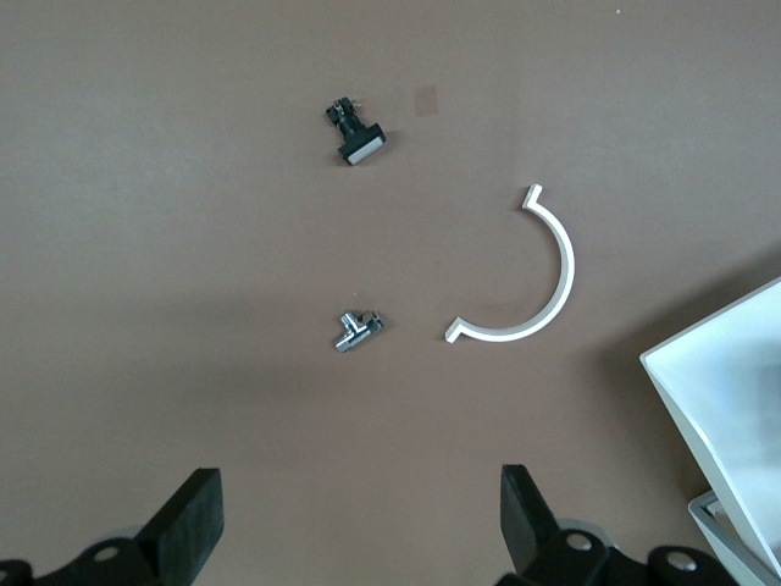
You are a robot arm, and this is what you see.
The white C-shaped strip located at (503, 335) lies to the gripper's right.
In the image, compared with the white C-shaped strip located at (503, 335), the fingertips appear lower.
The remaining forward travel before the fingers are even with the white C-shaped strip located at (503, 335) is 14 in.
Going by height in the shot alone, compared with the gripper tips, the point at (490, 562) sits lower.
